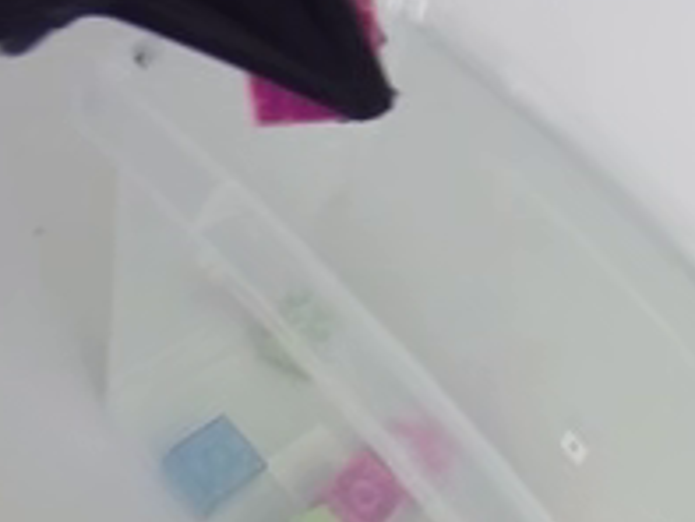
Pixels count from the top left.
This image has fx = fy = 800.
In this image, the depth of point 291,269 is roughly twenty centimetres.
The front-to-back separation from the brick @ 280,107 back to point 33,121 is twenty-eight centimetres.
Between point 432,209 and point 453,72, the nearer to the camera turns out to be point 432,209.
